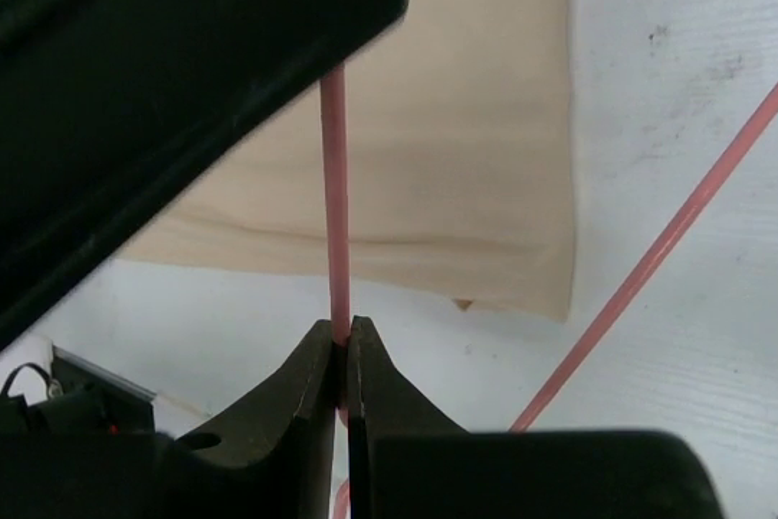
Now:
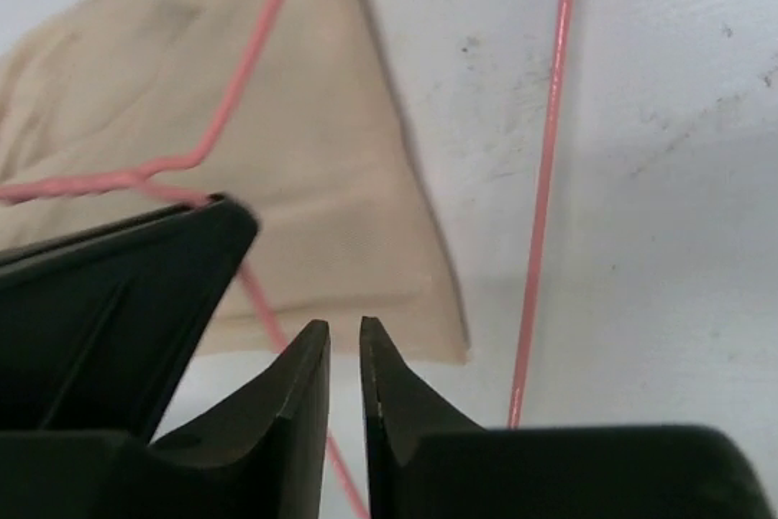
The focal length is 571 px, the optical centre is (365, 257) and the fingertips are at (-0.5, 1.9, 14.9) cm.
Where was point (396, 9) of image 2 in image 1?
out of view
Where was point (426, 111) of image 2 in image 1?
[595, 85]
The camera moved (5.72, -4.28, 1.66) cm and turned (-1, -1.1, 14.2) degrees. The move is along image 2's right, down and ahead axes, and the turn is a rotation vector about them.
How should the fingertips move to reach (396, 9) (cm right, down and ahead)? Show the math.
Same point in image 1: out of view, so can't triangulate
Estimated depth ≈ 21.5 cm
Right of the camera = (x - centre x) · depth / focal length = (396 - 365) · 21.5 / 571 = 1.2 cm
Down from the camera = (y - centre y) · depth / focal length = (9 - 257) · 21.5 / 571 = -9.3 cm
From the fingertips = (right, down, depth) - fingertips = (1.2, -9.3, 21.5) - (-0.5, 1.9, 14.9) = (1.7, -11.2, 6.6) cm
Would the fingertips close on that exact spot? no
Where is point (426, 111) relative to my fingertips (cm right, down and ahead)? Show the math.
Same point in image 1: (595, 85)
Lens distortion: small
Without the rotation = (595, 85) rotated by (1, 1.1, -14.2) degrees = (558, 20)
Disparity in x = 558 - 426 = 132 px
Pixels from centre = 558 - 365 = 193 px
Depth = (focal length · move right - pixels from centre · move ahead) / disparity = (571 · 5.72 - 193 · 1.66) / 132 = (3266.12 - 320.38) / 132 = 2945.74 / 132 = 22.3 cm
Right of the camera = (x - centre x) · depth / focal length = (426 - 365) · 22.3 / 571 = 2.4 cm
Down from the camera = (y - centre y) · depth / focal length = (111 - 257) · 22.3 / 571 = -5.7 cm
From the fingertips = (right, down, depth) - fingertips = (2.4, -5.7, 22.3) - (-0.5, 1.9, 14.9) = (2.9, -7.6, 7.4) cm
Would the fingertips close on that exact spot? no
